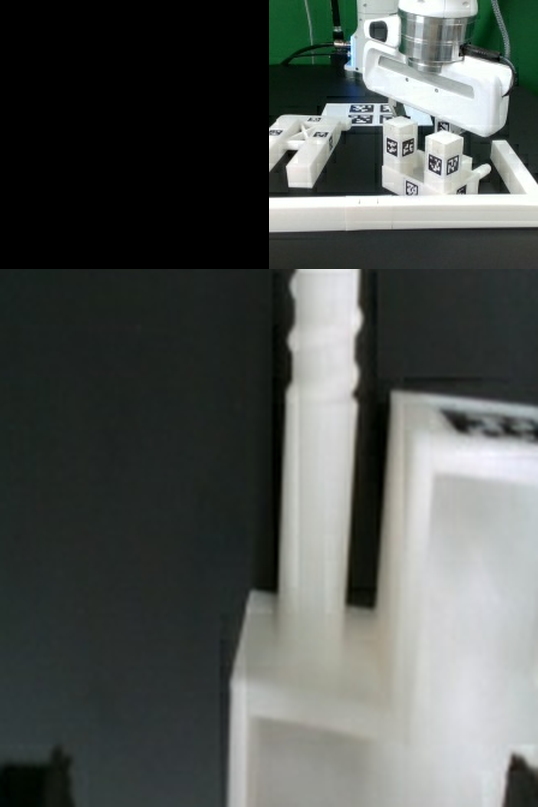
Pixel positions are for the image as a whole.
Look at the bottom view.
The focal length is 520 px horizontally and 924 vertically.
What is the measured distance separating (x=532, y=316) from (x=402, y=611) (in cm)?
5.1

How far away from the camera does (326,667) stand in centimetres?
10.9

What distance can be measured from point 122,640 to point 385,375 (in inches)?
3.03

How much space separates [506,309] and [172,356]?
7.6 cm

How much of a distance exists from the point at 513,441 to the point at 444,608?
36 millimetres

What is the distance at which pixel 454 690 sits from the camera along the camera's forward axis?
0.423ft

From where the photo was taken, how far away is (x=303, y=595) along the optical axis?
11.1 cm

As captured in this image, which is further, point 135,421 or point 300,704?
point 135,421

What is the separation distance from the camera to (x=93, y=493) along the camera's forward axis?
0.131 meters

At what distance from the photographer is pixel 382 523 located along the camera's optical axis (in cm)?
12.6

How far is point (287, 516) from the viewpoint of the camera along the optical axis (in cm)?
11.2

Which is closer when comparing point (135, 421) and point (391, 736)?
point (391, 736)

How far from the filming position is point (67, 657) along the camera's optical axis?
0.457 feet

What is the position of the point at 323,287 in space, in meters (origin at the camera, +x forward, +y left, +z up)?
(0.100, -0.010, 0.027)

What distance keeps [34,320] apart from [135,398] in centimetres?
2.7

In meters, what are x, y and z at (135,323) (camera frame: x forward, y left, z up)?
(0.124, 0.032, 0.029)

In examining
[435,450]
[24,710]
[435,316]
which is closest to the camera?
[435,450]

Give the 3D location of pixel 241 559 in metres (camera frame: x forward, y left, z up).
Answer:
(0.130, 0.007, -0.003)

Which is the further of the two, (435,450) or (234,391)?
(234,391)

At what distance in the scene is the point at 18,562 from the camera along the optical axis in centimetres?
13.6

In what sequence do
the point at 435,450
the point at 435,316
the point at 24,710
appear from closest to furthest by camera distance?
the point at 435,450 < the point at 435,316 < the point at 24,710

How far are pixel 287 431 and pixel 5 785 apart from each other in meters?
0.064

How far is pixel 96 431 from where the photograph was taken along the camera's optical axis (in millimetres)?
129
